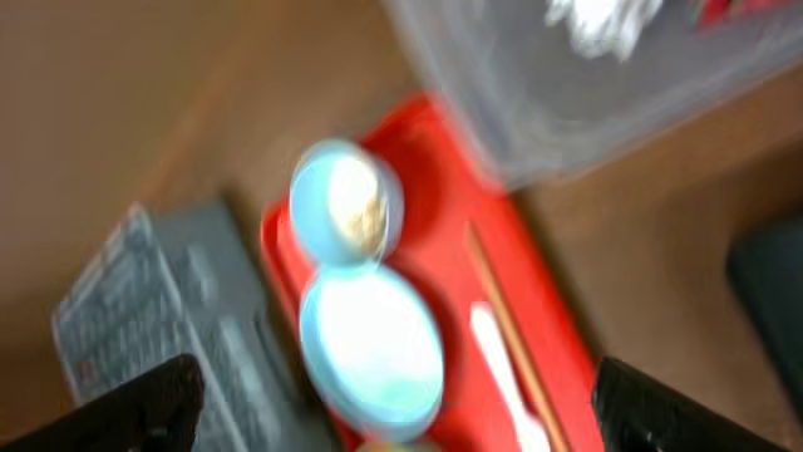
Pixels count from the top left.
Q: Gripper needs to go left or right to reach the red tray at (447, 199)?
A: Right.
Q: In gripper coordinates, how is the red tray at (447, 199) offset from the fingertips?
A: Right: 42 mm, down: 58 mm, forward: 268 mm.
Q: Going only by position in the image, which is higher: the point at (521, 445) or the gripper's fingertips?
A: The gripper's fingertips.
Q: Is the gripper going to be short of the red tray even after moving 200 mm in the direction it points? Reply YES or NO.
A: YES.
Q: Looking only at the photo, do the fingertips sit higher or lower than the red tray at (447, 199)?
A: Lower.
